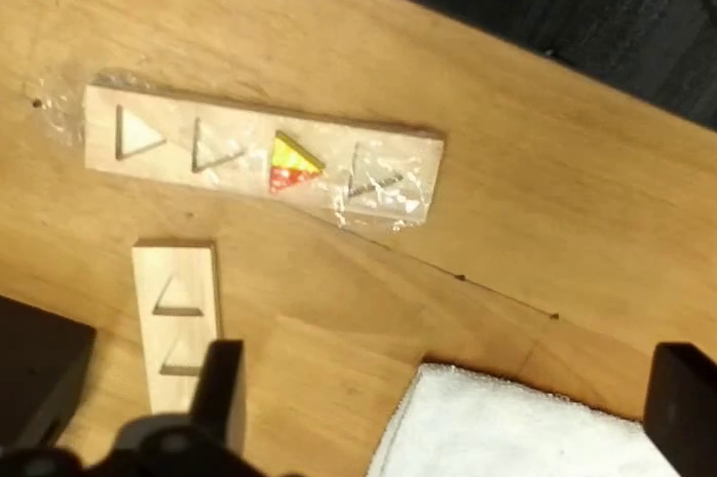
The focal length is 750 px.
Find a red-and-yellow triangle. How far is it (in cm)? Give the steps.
Position in the image: (294, 165)
Edges: (269, 161), (319, 161)
Span in pixels = 319 − 269 = 50 px
True span ≈ 3.0 cm
Depth = focal length × true span ÷ span in pixels = 750 × 3.0 ÷ 50 = 45.0 cm
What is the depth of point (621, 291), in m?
0.483
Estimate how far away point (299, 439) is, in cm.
55.9
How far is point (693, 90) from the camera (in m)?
1.277
